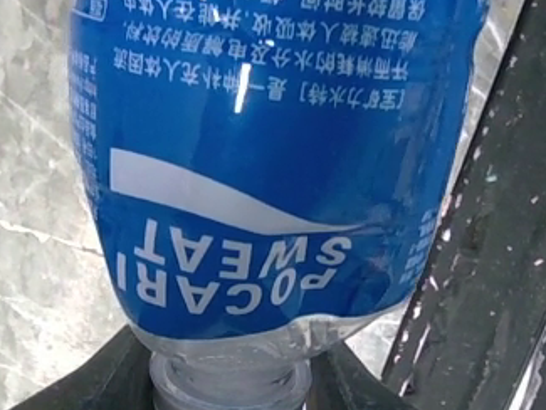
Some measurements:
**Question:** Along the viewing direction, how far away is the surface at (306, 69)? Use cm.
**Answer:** Roughly 8.0 cm.

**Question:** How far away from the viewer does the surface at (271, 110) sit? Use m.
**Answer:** It's 0.081 m away.

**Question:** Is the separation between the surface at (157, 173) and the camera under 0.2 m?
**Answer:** yes

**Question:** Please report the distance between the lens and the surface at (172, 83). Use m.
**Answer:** Roughly 0.082 m from the viewpoint.

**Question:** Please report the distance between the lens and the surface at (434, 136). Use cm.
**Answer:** It's roughly 9.2 cm from the lens.

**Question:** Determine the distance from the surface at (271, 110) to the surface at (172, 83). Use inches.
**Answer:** Around 0.5 in, point to point.

